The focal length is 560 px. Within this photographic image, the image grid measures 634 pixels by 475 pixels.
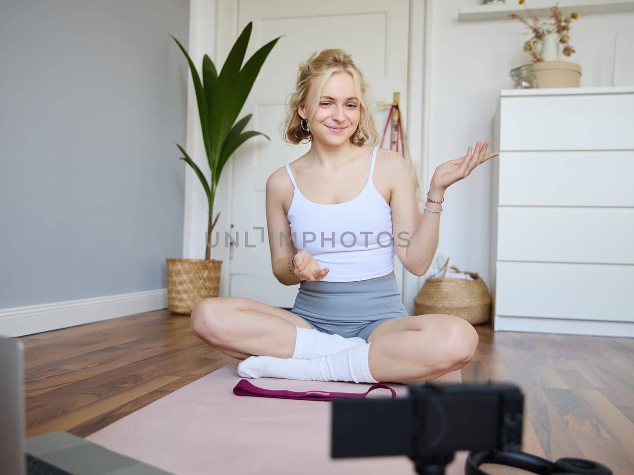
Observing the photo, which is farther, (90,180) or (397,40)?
(397,40)

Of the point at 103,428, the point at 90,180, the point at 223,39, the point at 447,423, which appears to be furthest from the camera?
the point at 223,39

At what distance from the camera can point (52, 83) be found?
2329 millimetres

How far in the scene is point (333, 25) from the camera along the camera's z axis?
3.64m

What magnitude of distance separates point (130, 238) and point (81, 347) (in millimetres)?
1071

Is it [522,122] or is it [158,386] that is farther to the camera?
[522,122]

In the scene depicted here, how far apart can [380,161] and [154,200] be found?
1905mm

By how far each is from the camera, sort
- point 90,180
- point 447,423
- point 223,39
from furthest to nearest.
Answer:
1. point 223,39
2. point 90,180
3. point 447,423

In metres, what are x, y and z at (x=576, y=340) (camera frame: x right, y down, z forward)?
(1.23, 0.49, 2.69)

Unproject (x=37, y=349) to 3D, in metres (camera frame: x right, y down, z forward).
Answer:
(-0.96, 0.39, 1.91)

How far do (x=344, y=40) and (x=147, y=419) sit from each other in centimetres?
303

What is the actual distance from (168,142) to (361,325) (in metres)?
2.19

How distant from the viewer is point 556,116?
2.94 m

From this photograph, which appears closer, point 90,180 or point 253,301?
point 253,301

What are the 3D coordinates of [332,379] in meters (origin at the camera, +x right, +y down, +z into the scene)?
(0.04, 0.38, 1.49)

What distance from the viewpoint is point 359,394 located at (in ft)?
4.39

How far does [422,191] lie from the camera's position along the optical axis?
11.3 ft

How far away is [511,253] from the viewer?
2.98 m

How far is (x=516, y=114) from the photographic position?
2.99 m

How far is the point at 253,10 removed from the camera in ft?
12.5

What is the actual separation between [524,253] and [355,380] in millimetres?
1831

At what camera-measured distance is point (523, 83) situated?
311cm

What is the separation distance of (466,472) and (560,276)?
2.32 meters
